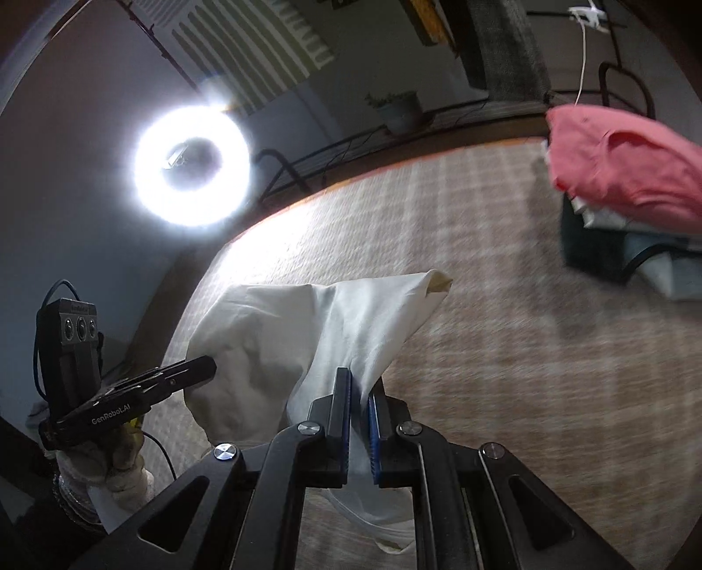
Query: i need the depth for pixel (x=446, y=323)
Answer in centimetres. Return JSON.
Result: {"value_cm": 21.8}
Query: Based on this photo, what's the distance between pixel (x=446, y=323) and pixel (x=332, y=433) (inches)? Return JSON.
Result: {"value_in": 6.5}
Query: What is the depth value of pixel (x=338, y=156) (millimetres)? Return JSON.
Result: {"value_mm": 887}
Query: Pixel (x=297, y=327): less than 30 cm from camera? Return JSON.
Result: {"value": true}
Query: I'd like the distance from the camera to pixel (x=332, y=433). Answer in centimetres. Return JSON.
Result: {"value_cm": 7.9}
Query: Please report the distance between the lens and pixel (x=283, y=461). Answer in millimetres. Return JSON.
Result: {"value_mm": 63}
